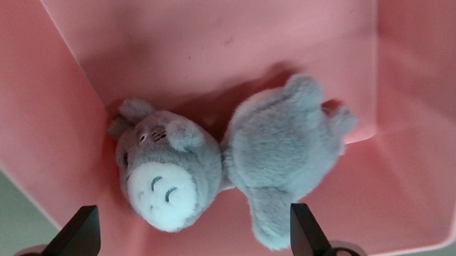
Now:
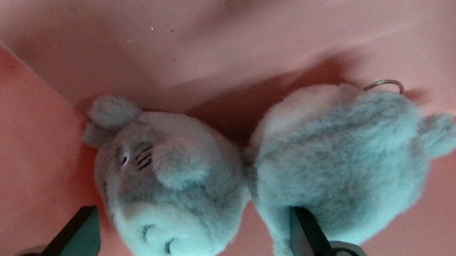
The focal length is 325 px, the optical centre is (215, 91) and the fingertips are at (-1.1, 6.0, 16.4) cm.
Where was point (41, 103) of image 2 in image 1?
[87, 99]
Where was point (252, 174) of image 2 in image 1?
[227, 152]
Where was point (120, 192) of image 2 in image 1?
[140, 155]
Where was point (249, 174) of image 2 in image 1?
[225, 155]
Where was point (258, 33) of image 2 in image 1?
[238, 54]
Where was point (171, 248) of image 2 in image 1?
[170, 196]
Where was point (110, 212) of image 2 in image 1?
[126, 176]
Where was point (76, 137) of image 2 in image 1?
[103, 130]
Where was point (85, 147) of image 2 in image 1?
[108, 138]
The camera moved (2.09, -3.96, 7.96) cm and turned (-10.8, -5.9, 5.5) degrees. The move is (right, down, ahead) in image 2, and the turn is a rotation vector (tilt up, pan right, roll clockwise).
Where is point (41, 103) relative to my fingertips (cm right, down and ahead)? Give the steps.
Match in image 1: (87, 99)
Lens distortion: small
Corrected for the turn = (87, 99) rotated by (10.8, 5.9, -5.5) degrees = (122, 49)
Parallax in x = 122 - 41 = 81 px
Pixels from centre = 122 - 215 = -93 px
Depth = (focal length · move right - pixels from centre · move ahead) / parallax = (325 · 2.09 - (-93) · 7.96) / 81 = (679.25 - (-740.28)) / 81 = 1419.53 / 81 = 17.5 cm
Right of the camera = (x - centre x) · depth / focal length = (41 - 215) · 17.5 / 325 = -9.4 cm
Down from the camera = (y - centre y) · depth / focal length = (103 - 91) · 17.5 / 325 = 0.6 cm
From the fingertips = (right, down, depth) - fingertips = (-9.4, 0.6, 17.5) - (-1.1, 6.0, 16.4) = (-8.3, -5.4, 1.1) cm
Between the fingers? no
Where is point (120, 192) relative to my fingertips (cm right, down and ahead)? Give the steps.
Match in image 1: (140, 155)
Lens distortion: small
Corrected for the turn = (140, 155) rotated by (10.8, 5.9, -5.5) degrees = (179, 97)
Parallax in y = 97 - 192 = -95 px
Pixels from centre = 97 - 91 = 6 px
Depth = (focal length · move down - pixels from centre · move ahead) / parallax = (325 · (-3.96) - 6 · 7.96) / (-95) = (-1287 - 47.76) / (-95) = -1334.76 / (-95) = 14.1 cm
Right of the camera = (x - centre x) · depth / focal length = (120 - 215) · 14.1 / 325 = -4.1 cm
Down from the camera = (y - centre y) · depth / focal length = (192 - 91) · 14.1 / 325 = 4.4 cm
From the fingertips = (right, down, depth) - fingertips = (-4.1, 4.4, 14.1) - (-1.1, 6.0, 16.4) = (-3.0, -1.6, -2.3) cm
Between the fingers? no
